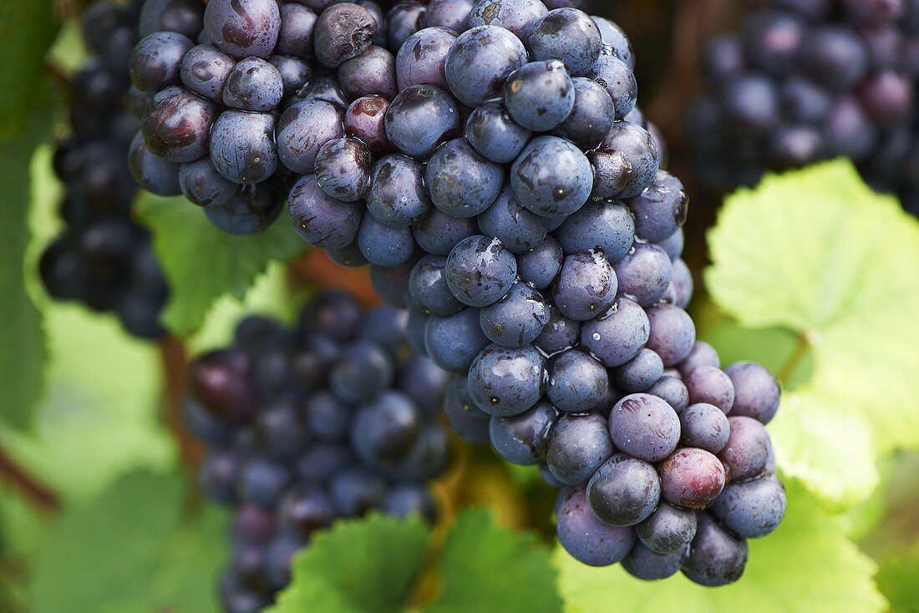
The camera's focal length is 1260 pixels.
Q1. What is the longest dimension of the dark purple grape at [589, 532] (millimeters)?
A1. ~14 mm

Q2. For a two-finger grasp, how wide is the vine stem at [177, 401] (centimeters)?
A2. ~0.6 cm

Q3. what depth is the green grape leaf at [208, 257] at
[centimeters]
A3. ~25.9 cm

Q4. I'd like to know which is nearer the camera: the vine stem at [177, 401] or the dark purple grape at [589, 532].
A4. The dark purple grape

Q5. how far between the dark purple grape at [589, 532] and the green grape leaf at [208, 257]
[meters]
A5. ~0.101 m

